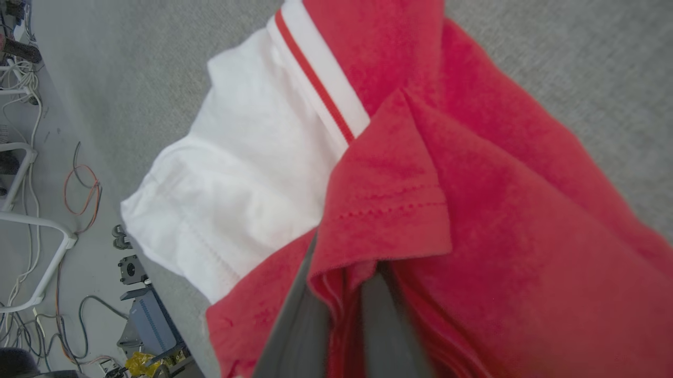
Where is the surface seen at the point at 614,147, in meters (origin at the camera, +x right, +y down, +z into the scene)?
(0.078, -0.011, 0.068)

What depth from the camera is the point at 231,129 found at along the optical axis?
0.392 ft

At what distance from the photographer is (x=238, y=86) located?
0.117 metres

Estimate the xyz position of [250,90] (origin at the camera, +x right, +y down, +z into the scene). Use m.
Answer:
(-0.038, -0.044, 0.116)

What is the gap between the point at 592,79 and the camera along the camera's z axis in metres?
0.069

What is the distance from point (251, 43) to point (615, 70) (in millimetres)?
128

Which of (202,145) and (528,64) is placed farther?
(202,145)

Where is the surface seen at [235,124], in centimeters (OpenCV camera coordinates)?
(-4.5, -2.9, 11.9)

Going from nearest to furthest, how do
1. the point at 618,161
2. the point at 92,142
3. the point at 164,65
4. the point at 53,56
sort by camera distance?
the point at 618,161, the point at 164,65, the point at 92,142, the point at 53,56

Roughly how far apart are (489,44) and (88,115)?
24.4 centimetres

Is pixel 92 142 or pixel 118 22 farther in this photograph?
pixel 92 142

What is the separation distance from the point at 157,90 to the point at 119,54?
47mm

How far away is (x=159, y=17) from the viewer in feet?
0.443

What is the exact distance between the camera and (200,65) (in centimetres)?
12.4

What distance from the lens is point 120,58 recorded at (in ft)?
0.501

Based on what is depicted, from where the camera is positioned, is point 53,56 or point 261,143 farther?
point 53,56

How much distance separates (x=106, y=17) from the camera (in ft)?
0.517

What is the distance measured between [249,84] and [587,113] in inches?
4.78

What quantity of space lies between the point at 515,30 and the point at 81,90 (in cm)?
26.2

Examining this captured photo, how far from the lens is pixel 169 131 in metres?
0.137

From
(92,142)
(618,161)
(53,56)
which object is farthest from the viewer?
(53,56)

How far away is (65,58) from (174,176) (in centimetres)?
16.8

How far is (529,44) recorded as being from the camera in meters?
0.075
